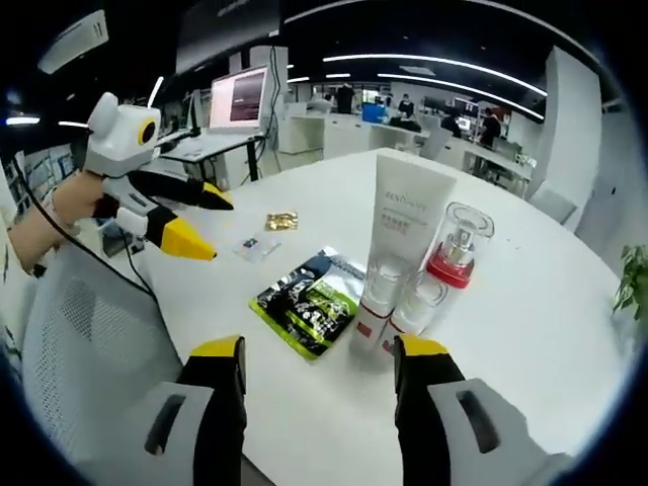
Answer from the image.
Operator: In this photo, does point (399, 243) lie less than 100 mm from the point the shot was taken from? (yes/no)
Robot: No.
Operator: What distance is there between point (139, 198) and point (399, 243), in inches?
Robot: Roughly 9 in.
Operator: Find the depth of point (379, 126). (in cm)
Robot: Approximately 221 cm.
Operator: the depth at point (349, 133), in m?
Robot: 2.49 m.
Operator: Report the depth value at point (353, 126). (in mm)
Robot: Roughly 2401 mm.
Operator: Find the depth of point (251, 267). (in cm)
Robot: It's 32 cm away.
